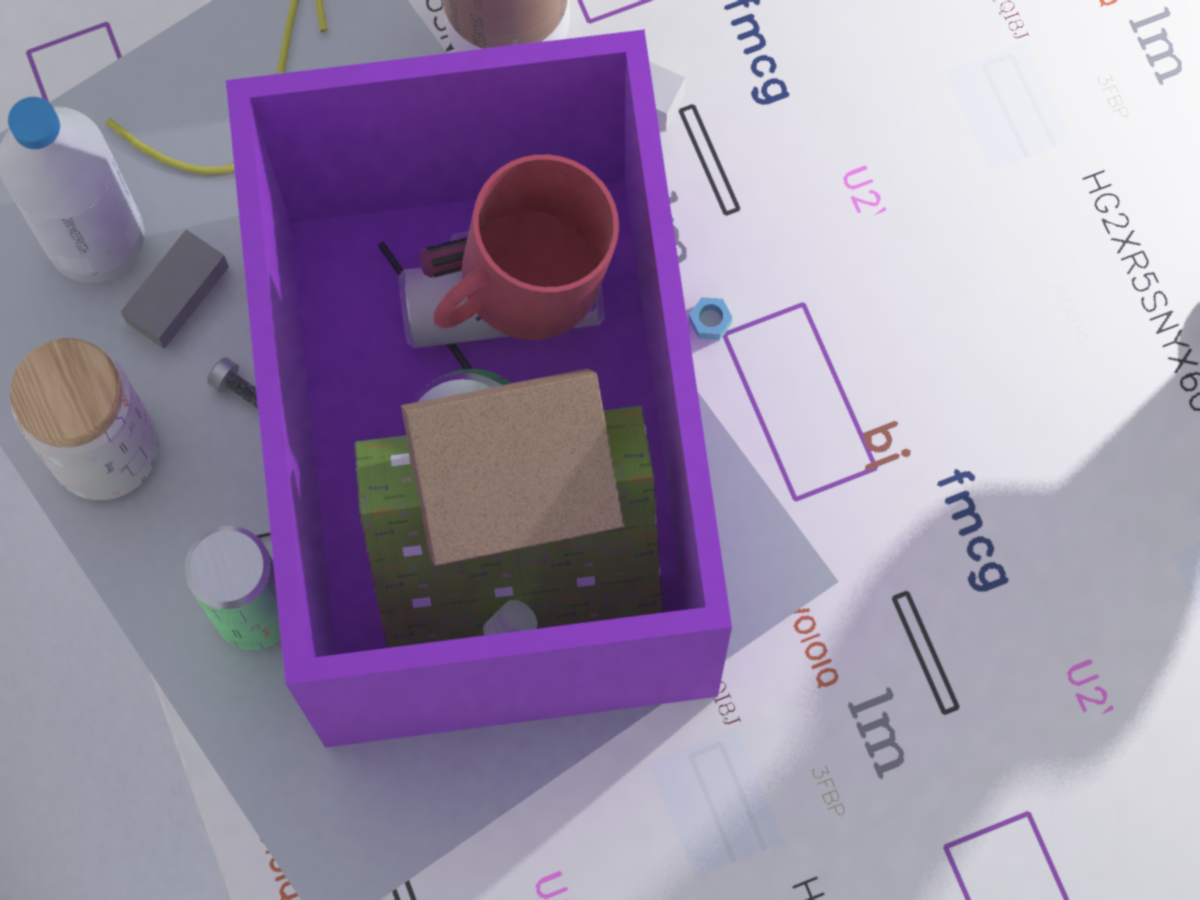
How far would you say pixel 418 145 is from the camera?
1.75 metres

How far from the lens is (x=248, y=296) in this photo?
161.1 cm

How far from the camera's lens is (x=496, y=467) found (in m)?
1.59

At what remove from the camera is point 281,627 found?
5.103 feet

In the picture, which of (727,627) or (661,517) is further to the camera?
(661,517)

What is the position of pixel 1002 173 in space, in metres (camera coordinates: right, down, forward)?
(0.280, -0.192, 1.866)

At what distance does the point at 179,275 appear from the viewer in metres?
1.82

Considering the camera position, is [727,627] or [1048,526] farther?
[1048,526]

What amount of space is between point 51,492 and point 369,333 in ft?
0.79

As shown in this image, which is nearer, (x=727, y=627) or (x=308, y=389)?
(x=727, y=627)

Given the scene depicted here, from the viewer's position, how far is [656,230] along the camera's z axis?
1.62m

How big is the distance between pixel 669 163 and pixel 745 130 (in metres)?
0.06

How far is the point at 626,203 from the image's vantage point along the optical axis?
6.093ft

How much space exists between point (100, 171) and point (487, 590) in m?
0.36

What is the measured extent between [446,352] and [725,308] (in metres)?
0.19

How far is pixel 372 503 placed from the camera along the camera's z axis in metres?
1.62

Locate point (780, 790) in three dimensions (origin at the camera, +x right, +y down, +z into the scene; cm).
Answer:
(11.8, 22.2, 174.9)
